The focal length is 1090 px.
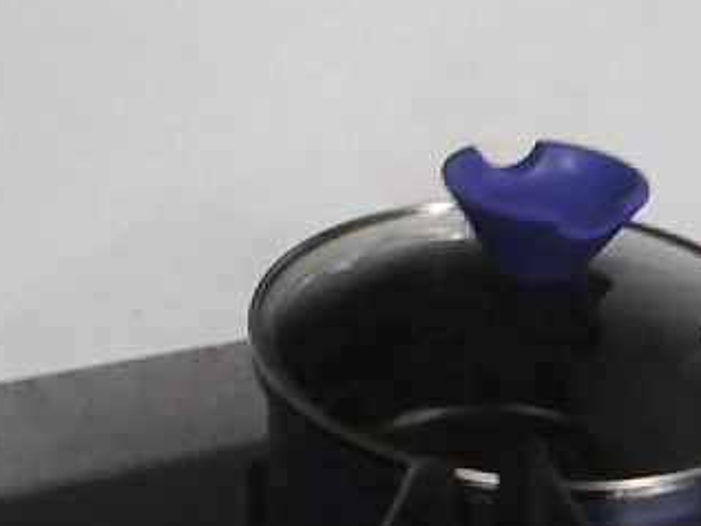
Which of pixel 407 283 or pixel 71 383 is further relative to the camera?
pixel 71 383

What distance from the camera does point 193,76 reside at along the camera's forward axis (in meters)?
0.536

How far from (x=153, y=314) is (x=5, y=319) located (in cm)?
7.0

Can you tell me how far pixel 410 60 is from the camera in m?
0.570

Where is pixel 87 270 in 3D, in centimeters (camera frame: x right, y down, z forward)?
(-12.8, 0.3, 56.0)

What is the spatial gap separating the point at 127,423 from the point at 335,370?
0.675 feet

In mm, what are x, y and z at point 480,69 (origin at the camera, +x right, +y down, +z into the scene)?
(71, -105, 586)

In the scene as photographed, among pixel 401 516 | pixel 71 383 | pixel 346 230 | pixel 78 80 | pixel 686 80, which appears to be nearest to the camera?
pixel 401 516

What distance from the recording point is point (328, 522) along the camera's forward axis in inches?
11.76

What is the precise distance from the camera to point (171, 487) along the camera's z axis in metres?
0.491

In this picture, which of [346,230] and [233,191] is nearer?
[346,230]

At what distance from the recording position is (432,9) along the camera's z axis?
562 millimetres

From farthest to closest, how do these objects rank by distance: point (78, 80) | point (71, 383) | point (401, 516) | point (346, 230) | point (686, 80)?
point (686, 80) > point (71, 383) > point (78, 80) > point (346, 230) > point (401, 516)

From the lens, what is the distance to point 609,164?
321mm

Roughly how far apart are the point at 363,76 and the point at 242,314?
146mm

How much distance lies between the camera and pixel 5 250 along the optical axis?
1.776 feet

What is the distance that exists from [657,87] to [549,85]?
7.4 cm

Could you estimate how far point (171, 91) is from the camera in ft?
1.756

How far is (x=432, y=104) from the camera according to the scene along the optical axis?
585 mm

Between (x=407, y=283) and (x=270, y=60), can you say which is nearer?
(x=407, y=283)

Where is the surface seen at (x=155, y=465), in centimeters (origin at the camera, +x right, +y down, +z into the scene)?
(-8.5, 9.0, 50.5)

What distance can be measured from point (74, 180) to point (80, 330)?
0.264ft

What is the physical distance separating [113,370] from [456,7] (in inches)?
10.06
